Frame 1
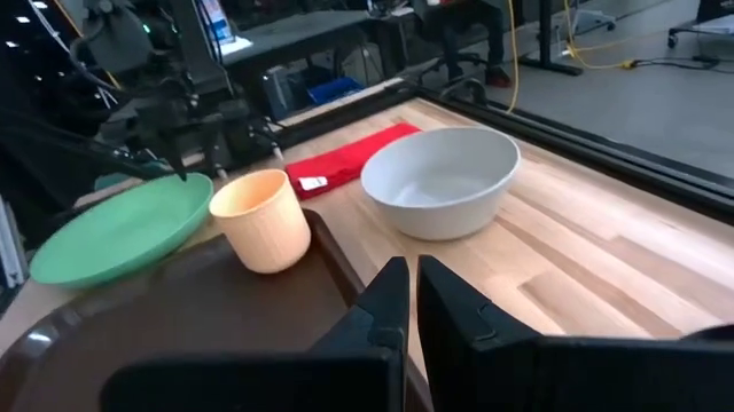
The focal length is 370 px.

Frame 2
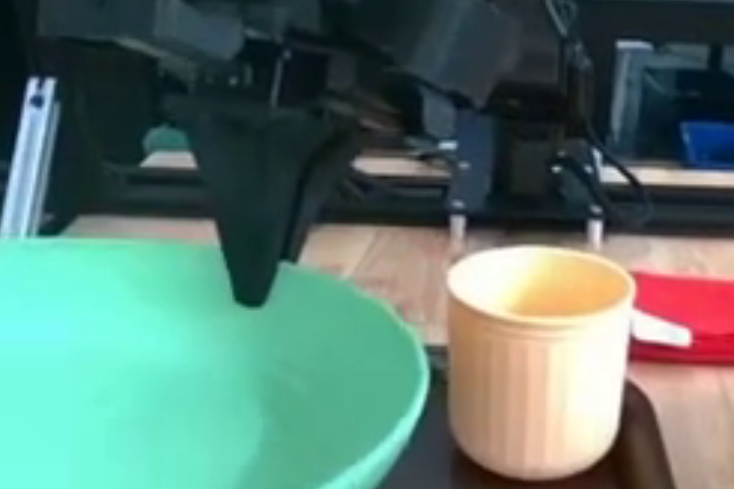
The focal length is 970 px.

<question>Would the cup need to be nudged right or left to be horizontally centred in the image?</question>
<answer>left</answer>
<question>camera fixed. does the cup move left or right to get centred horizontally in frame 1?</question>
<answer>right</answer>
